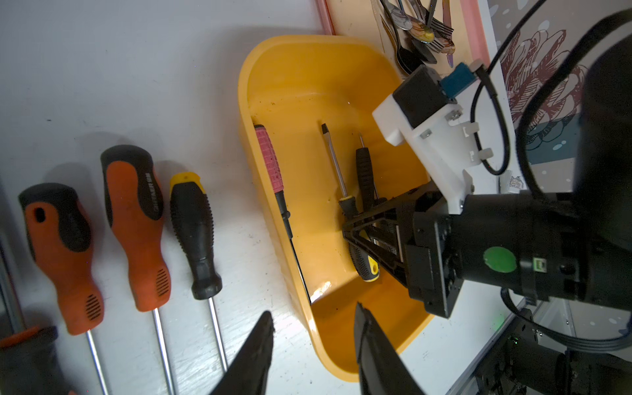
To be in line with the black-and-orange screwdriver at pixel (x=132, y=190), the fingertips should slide 0.111 m to the left.
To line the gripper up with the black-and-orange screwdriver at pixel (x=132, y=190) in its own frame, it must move 0.029 m up.
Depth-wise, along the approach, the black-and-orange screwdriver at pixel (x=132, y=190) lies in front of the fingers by 0.059 m.
